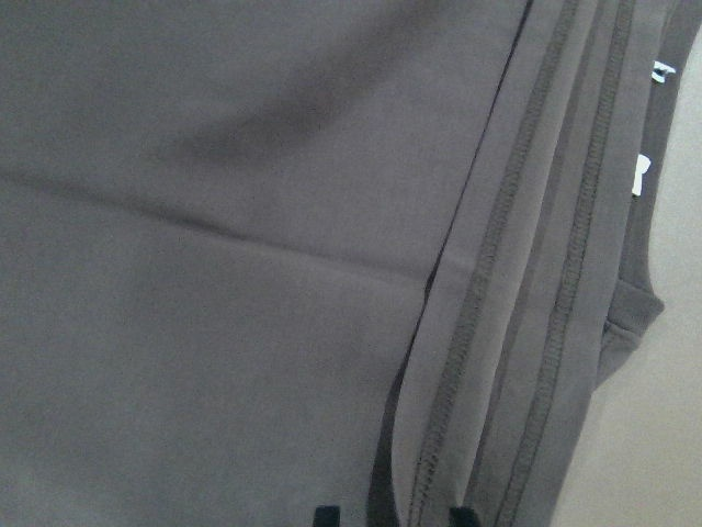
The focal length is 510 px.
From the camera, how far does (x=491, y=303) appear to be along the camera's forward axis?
0.21 m

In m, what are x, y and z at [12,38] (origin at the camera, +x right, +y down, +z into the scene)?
(-0.139, -0.091, 0.206)

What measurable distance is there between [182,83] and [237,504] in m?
0.17

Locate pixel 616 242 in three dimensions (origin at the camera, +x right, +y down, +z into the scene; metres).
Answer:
(0.114, -0.009, 0.218)

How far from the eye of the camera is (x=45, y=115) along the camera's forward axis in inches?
7.92

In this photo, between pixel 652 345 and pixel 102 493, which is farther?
pixel 652 345

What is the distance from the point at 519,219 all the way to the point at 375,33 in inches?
4.07

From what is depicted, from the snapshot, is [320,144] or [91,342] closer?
[91,342]

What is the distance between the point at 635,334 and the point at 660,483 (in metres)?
0.06

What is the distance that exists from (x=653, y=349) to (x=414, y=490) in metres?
0.12

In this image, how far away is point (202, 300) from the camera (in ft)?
0.64

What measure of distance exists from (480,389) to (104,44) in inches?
8.16

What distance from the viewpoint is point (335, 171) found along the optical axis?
211 millimetres

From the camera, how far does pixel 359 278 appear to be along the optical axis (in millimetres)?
203

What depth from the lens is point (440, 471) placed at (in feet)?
0.61

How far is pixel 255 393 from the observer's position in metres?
0.19

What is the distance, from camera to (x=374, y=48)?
22.3 centimetres

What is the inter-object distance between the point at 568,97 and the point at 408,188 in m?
0.09

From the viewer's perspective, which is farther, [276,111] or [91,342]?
[276,111]

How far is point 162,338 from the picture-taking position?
0.622ft

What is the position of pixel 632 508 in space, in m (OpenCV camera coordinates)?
(0.110, 0.097, 0.199)
